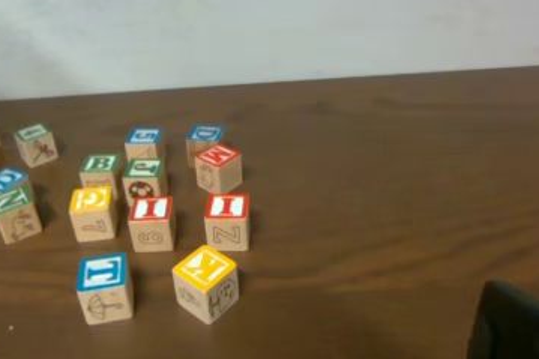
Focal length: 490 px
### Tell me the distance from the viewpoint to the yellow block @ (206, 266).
About 12.0 in.

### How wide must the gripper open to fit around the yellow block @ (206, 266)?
About 1.1 in.

